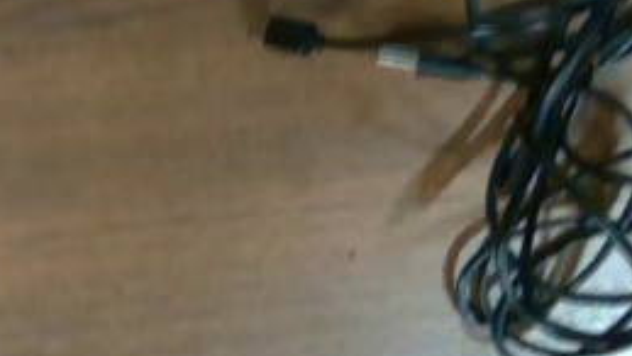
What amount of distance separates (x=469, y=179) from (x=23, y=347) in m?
0.159

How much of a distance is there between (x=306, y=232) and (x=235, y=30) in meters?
0.070

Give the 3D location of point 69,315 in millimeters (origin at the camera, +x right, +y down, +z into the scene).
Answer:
(-79, 45, 253)

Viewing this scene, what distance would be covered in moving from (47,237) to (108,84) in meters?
0.051

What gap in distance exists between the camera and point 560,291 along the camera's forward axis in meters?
0.294

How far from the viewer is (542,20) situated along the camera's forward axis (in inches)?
10.45

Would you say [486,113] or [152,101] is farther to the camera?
[486,113]

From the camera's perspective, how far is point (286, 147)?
25.9 centimetres

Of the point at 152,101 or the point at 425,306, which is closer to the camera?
the point at 152,101

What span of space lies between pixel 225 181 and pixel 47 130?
5.6 centimetres

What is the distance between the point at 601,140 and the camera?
28.8 cm

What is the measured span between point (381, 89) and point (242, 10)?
5.1 centimetres

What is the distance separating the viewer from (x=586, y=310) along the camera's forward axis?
0.991 feet

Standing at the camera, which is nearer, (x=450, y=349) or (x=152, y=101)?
(x=152, y=101)

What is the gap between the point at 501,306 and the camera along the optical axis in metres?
0.283

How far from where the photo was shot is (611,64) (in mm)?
278

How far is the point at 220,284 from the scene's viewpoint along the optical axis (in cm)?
26.3

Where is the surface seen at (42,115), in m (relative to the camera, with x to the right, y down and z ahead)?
(-0.081, -0.018, 0.239)

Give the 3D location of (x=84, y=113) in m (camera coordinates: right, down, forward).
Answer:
(-0.070, -0.019, 0.242)

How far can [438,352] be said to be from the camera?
28.9cm

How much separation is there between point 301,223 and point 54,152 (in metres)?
0.081
